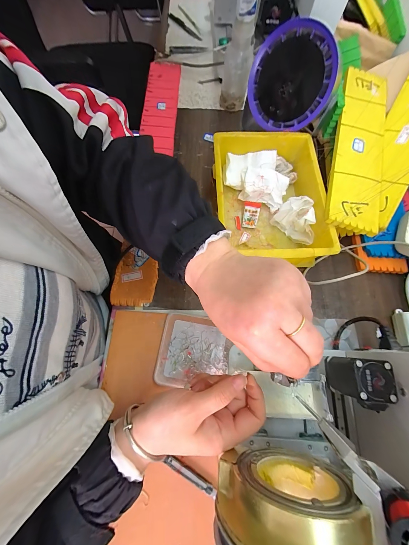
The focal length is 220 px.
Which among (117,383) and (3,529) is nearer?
(3,529)

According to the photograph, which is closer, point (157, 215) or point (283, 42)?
point (157, 215)

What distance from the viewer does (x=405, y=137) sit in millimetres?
376

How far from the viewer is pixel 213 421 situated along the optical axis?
0.674 ft

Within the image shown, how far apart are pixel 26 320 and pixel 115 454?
14.5 centimetres

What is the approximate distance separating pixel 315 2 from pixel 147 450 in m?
0.783

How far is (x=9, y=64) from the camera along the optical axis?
0.548ft

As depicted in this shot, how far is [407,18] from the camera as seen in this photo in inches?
20.20

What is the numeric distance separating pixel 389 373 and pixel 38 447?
338mm

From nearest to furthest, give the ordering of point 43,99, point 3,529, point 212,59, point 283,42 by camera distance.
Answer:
1. point 3,529
2. point 43,99
3. point 283,42
4. point 212,59

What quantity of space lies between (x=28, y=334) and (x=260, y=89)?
53.4cm

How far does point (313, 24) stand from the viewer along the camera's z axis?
1.085 ft

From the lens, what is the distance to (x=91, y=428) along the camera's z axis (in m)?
0.222

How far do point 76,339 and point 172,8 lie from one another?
0.955 m

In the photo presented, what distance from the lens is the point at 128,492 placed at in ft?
0.639

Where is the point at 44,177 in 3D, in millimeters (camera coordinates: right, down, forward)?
(-124, -74, 168)

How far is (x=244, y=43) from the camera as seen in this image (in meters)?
0.414

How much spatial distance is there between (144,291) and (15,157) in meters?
0.231

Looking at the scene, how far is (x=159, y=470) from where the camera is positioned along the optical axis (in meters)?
0.282

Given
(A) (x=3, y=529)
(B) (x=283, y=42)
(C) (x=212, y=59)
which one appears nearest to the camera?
(A) (x=3, y=529)

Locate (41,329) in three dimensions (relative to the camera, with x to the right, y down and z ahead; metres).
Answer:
(-0.143, 0.051, 0.190)

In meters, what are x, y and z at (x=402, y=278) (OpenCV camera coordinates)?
(0.349, 0.011, 0.380)

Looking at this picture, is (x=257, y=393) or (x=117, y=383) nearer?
(x=257, y=393)
